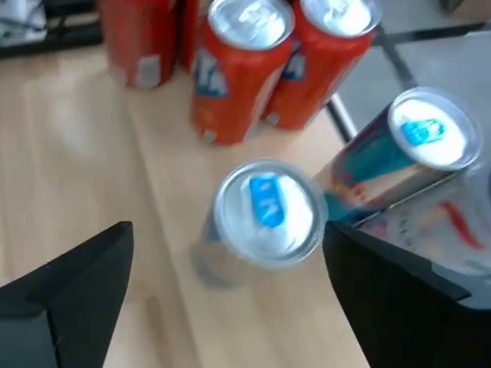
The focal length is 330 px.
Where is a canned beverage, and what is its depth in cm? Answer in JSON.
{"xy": [268, 216], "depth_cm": 15.0}
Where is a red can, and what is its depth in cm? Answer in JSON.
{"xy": [138, 20], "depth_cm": 24.8}
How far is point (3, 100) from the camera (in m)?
0.36
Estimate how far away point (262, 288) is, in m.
0.27
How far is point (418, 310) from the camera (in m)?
0.07
